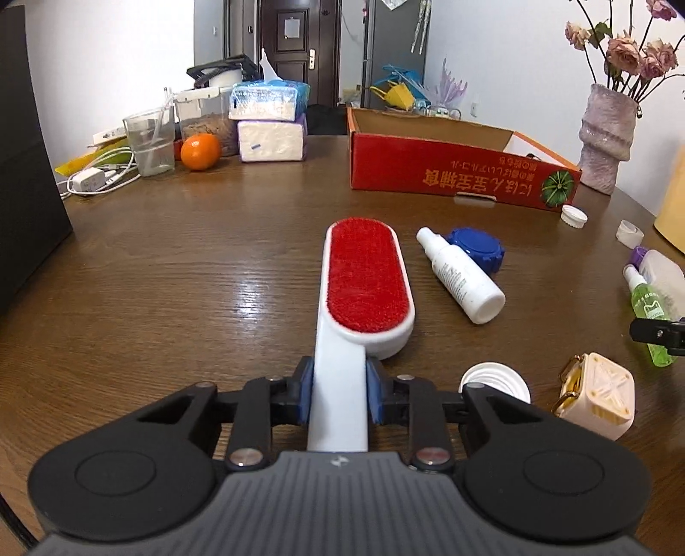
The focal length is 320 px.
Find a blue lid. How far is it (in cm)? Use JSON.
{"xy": [483, 248], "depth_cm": 25.1}
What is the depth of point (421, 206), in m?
0.348
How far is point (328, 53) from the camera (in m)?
3.641
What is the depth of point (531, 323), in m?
0.209
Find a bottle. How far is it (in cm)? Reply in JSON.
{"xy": [479, 296], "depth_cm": 19.4}
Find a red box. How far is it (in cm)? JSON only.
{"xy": [407, 153], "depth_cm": 33.9}
